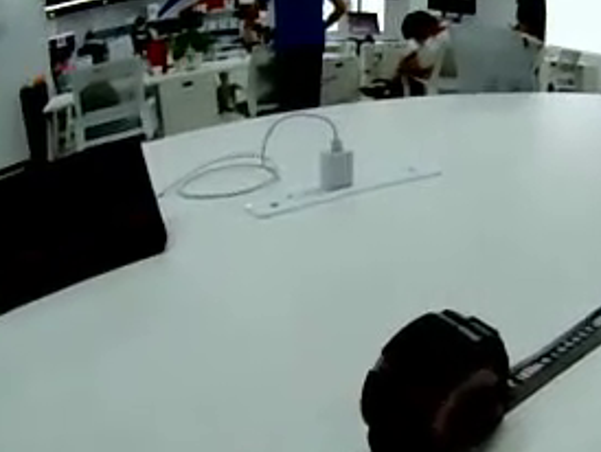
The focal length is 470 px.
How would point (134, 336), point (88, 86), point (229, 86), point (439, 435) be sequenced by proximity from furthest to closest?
point (229, 86)
point (88, 86)
point (134, 336)
point (439, 435)

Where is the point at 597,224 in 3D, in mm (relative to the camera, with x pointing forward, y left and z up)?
(498, -368, 10)

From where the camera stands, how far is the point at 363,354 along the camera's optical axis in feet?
1.094

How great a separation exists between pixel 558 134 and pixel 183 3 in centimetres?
623.7

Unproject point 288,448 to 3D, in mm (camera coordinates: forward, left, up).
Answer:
(262, 12, -134)

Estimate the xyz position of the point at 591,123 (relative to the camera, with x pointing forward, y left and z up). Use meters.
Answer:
(1.077, -0.772, 0.308)

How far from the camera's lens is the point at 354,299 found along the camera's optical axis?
1.315 ft

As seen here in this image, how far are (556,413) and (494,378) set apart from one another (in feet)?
0.272

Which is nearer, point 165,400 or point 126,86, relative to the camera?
point 165,400

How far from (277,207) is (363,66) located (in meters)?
3.280

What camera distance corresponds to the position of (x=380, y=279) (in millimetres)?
426

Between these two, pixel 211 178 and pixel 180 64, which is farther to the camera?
pixel 180 64

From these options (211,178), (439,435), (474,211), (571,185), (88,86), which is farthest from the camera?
(88,86)

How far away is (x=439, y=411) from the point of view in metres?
0.202

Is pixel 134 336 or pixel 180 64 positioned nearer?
pixel 134 336

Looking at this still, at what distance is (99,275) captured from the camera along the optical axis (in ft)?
1.614

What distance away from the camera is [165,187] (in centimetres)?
73.5

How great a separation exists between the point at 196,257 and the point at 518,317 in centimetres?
33.4

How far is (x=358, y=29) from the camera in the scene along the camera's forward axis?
393.7cm

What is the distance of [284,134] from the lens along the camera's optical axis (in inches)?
38.19

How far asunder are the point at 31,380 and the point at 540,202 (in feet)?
2.055

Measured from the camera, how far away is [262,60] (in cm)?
329.1

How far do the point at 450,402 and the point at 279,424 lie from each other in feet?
0.404
